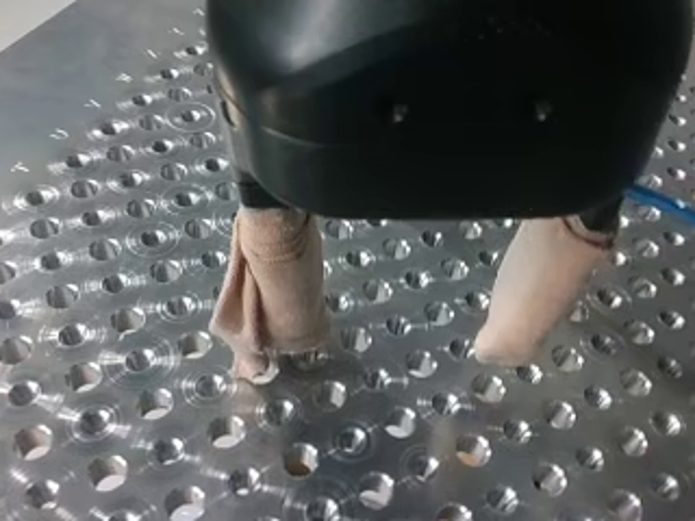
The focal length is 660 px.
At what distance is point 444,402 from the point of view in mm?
179

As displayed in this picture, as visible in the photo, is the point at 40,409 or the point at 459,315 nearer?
the point at 40,409

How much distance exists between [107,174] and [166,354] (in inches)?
3.02

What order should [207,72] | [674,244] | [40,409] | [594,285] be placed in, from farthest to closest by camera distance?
[207,72]
[674,244]
[594,285]
[40,409]

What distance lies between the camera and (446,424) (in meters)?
0.174

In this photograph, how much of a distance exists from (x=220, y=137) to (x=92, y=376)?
0.343 feet

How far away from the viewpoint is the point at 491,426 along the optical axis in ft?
0.575

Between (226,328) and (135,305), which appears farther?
(135,305)

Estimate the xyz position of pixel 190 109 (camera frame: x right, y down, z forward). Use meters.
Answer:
(-0.059, -0.057, 0.253)

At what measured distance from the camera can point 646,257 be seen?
22.7 centimetres

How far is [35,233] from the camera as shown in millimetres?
206

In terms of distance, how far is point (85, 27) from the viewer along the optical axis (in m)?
0.283

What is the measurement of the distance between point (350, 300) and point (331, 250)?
0.021 meters

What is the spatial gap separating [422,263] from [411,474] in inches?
2.86

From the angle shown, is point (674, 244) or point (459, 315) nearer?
point (459, 315)

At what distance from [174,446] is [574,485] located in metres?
0.101

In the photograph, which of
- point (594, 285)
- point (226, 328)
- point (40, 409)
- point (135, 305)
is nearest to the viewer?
point (226, 328)

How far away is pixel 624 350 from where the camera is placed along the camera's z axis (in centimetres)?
19.7

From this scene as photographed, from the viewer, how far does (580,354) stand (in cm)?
19.4

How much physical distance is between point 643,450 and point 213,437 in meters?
0.114

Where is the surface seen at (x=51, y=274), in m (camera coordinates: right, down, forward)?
(-0.085, 0.004, 0.195)

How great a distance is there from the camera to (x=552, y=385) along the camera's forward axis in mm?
186

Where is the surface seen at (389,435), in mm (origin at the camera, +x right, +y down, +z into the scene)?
(11, 46, 171)
